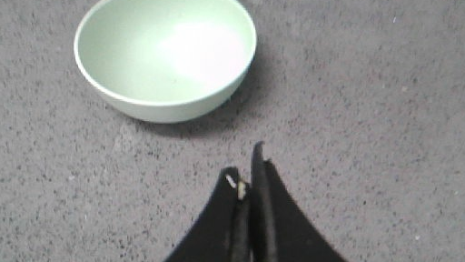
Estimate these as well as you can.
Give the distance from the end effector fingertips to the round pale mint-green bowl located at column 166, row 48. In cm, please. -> Approximately 29.4 cm
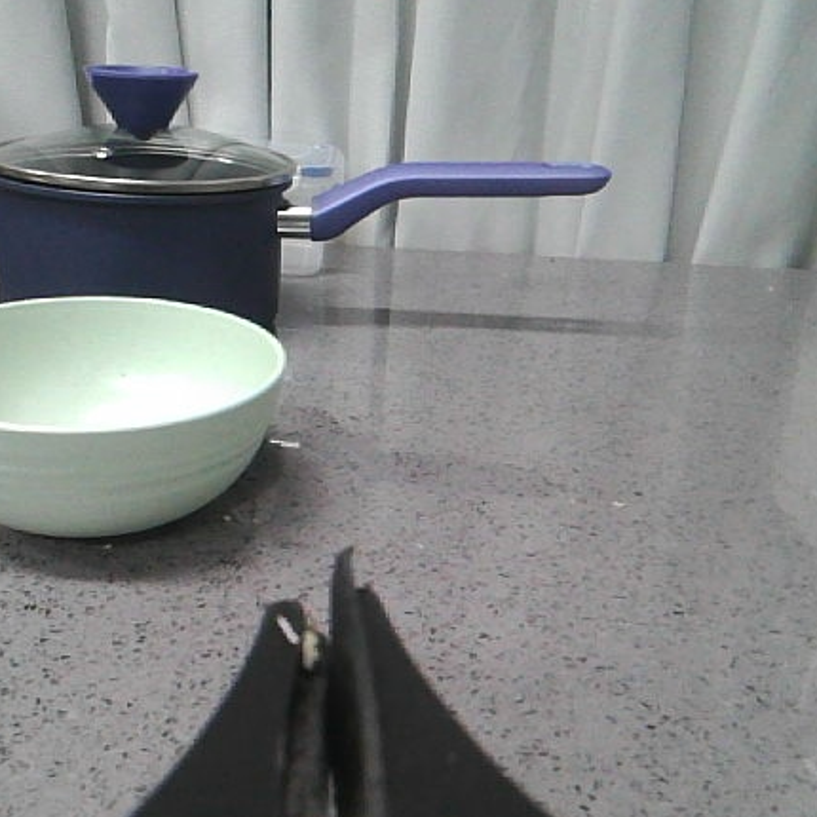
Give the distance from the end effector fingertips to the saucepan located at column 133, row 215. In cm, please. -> Approximately 36.0 cm
